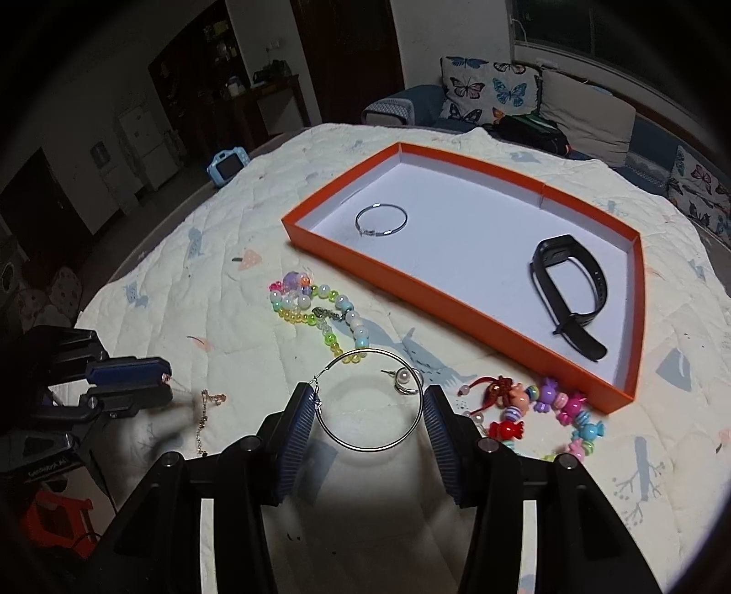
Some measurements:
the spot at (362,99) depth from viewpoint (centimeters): 183.6
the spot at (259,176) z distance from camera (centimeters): 38.8
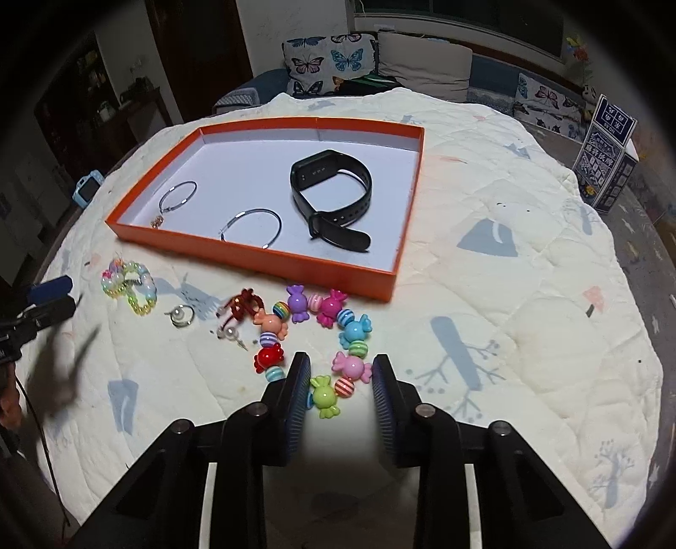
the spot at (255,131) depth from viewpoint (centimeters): 26.6
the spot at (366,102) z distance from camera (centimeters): 31.9
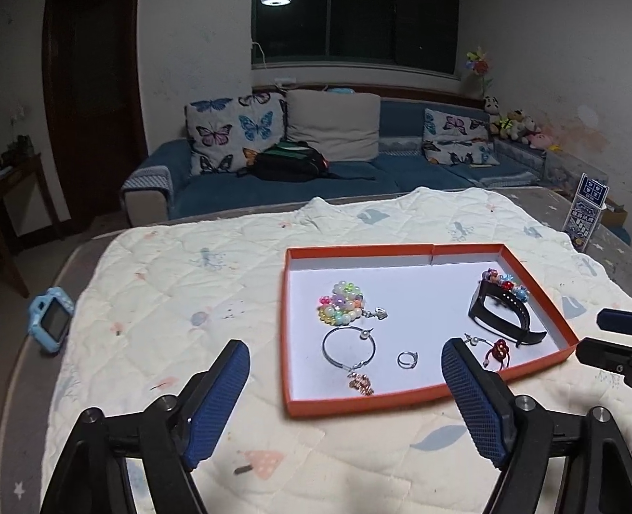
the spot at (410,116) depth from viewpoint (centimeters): 186.8
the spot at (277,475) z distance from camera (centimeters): 16.8
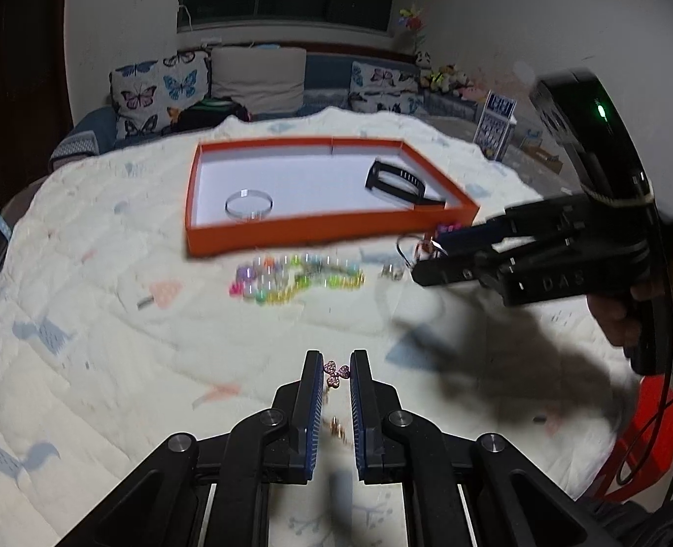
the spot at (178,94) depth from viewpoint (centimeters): 133.6
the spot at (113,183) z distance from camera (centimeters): 31.5
